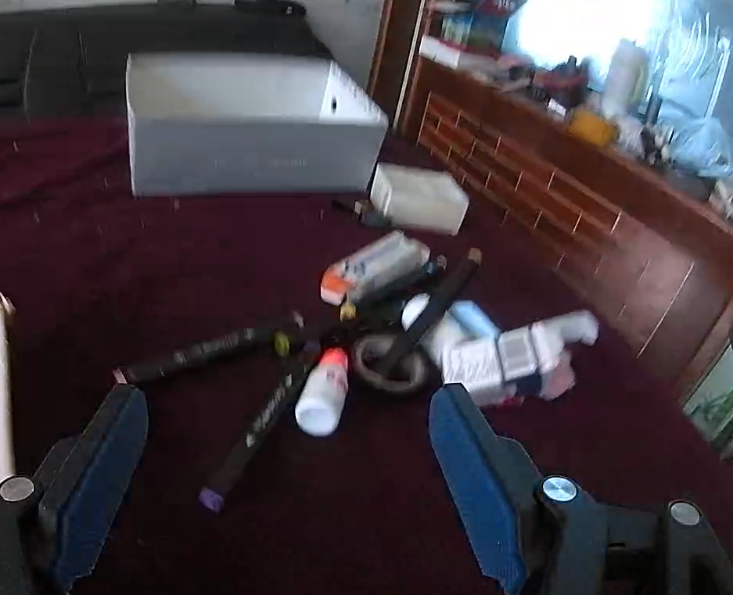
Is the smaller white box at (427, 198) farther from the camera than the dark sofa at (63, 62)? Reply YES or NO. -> NO
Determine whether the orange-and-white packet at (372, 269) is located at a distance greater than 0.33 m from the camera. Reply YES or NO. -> YES
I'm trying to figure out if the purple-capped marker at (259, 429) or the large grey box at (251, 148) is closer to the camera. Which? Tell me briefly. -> The closer one is the purple-capped marker.
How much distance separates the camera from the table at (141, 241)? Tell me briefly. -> Roughly 0.399 m from the viewpoint.
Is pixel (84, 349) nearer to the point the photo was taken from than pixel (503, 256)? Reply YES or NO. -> YES
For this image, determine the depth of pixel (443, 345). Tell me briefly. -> It's roughly 0.346 m from the lens.
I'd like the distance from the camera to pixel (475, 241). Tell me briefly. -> About 0.554 m.
